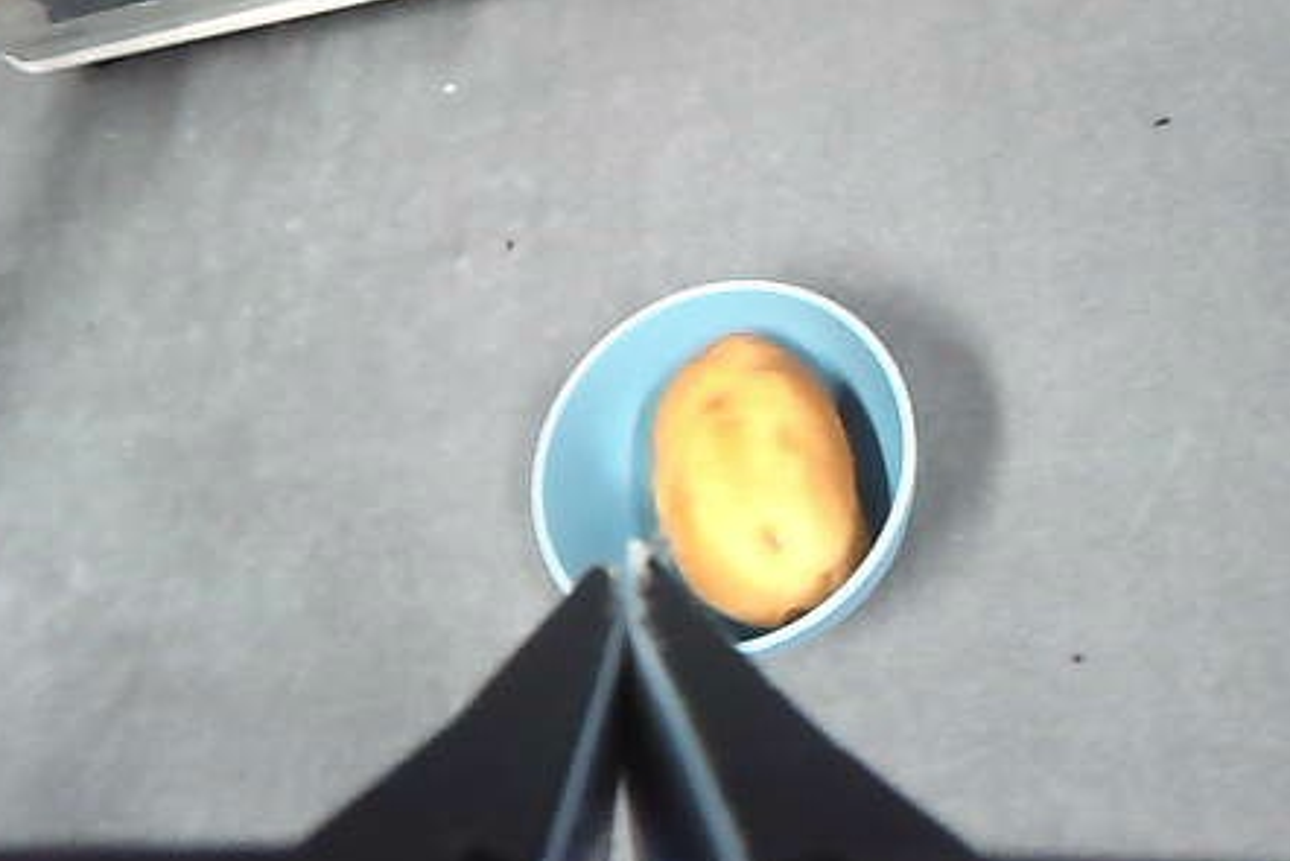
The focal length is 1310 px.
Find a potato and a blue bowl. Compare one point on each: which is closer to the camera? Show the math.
Potato: pixel (751, 459), depth ~ 38.1 cm
Blue bowl: pixel (591, 488), depth ~ 42.4 cm
Compare the depths: 38.1 < 42.4
Answer: potato
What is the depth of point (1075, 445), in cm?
40.9
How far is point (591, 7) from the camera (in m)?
0.57
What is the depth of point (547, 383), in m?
0.50
